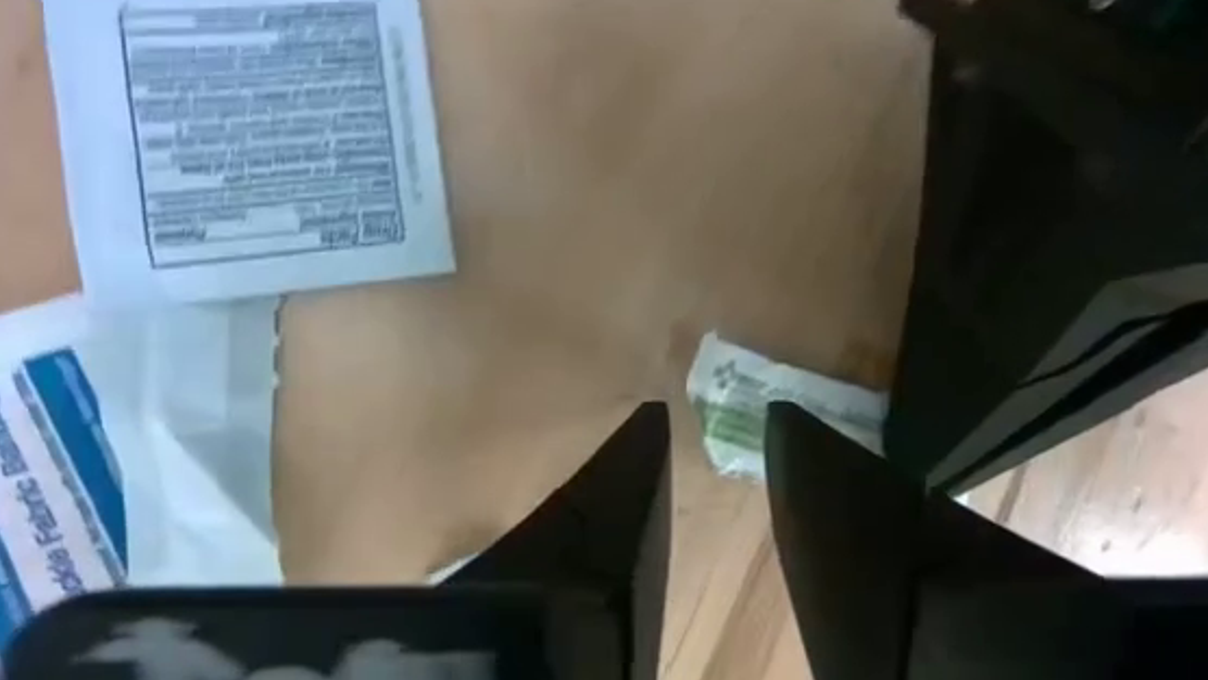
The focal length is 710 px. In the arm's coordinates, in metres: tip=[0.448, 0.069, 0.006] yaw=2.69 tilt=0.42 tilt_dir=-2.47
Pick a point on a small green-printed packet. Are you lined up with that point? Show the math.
Small green-printed packet: at (755, 407)
Where the gripper would land: (711, 430)
Error right in the picture ≈ 0.008 m
Error up in the picture ≈ 0.004 m
Picture right, in the arm's axes = (cos(yaw), sin(yaw)) = (cos(2.69), sin(2.69)) = (-0.900, 0.436)
Picture up, in the arm's axes = (-sin(yaw), cos(yaw)) = (-0.436, -0.900)
Move = error right · picture right + error up · picture up = 0.008 · (-0.900, 0.436) + 0.004 · (-0.436, -0.900) = (-0.009, 0.000) m
Target = tip + move = (0.448, 0.069) + (-0.009, 0.000) = (0.439, 0.069) m
Length of the move = √((-0.009)² + 0.000²) = 0.009 m
Lined up (within 0.02 m)? 0.009 < 0.02, so yes
